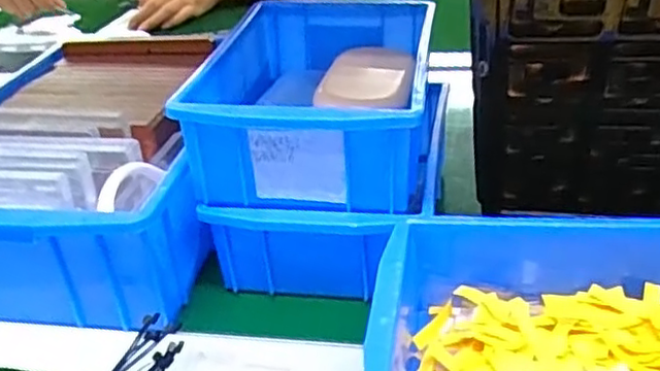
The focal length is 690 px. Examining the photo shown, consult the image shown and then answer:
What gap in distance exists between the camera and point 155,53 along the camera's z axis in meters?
0.591

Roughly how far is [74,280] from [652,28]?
31.4cm

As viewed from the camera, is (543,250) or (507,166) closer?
(543,250)

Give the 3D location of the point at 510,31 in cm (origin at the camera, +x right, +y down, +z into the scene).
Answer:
(8.2, -6.9, 31.4)

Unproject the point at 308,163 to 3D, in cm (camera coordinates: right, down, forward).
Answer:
(-1.1, -1.2, 36.1)

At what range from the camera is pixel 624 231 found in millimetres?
338

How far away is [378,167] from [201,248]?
0.458ft

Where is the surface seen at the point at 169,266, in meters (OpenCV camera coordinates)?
(-0.090, 0.045, 0.384)

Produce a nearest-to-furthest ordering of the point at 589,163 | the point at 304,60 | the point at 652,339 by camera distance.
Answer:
the point at 652,339, the point at 589,163, the point at 304,60

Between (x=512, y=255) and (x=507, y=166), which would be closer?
(x=512, y=255)

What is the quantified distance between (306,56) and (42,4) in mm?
533

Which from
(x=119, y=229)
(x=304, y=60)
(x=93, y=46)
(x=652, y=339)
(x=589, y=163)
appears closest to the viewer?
(x=652, y=339)

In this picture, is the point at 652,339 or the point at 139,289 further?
the point at 139,289

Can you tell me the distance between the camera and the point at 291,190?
37.0 cm

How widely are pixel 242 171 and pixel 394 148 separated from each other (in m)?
0.083

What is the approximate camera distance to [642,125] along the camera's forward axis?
359 millimetres

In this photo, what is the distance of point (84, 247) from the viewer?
0.362 metres

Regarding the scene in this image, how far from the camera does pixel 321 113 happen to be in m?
0.342

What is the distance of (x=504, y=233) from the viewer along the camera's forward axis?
35.0cm

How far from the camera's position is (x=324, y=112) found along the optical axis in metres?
0.341

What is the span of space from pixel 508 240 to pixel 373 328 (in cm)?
10.2

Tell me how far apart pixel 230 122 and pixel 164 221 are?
6.6 cm

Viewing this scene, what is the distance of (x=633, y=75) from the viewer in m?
0.327
